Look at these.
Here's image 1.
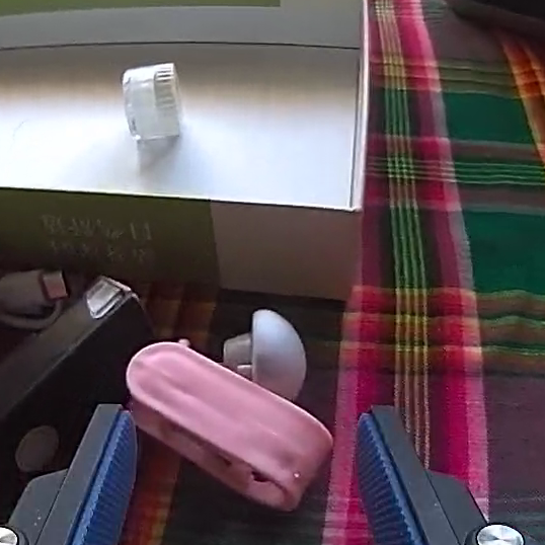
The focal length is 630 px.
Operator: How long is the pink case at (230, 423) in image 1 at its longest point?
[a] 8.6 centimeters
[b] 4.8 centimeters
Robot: [b] 4.8 centimeters
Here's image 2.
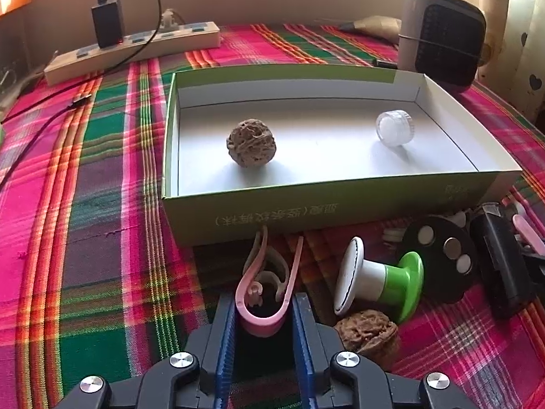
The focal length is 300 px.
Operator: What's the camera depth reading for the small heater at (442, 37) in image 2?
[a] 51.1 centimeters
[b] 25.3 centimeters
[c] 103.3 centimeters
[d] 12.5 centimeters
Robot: [b] 25.3 centimeters
